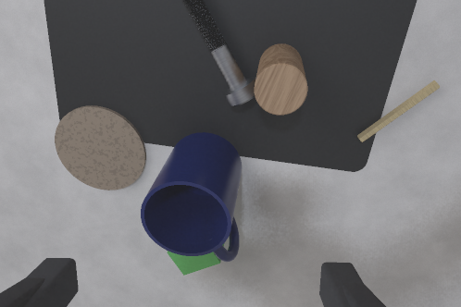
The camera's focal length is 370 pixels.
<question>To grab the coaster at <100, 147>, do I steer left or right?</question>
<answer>left</answer>
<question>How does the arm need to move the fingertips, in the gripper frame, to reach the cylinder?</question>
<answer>right 3.9 cm, then up 4.7 cm, then forward 17.4 cm</answer>
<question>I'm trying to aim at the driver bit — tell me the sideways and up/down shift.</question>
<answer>right 14.8 cm, then up 2.0 cm</answer>
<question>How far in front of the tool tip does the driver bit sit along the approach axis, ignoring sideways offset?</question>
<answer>around 23.8 cm</answer>
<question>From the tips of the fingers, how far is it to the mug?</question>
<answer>around 27.1 cm</answer>
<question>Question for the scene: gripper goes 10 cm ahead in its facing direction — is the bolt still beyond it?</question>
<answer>yes</answer>
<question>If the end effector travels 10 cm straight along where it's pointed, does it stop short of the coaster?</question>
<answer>yes</answer>
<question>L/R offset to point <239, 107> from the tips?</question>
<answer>right 1.0 cm</answer>
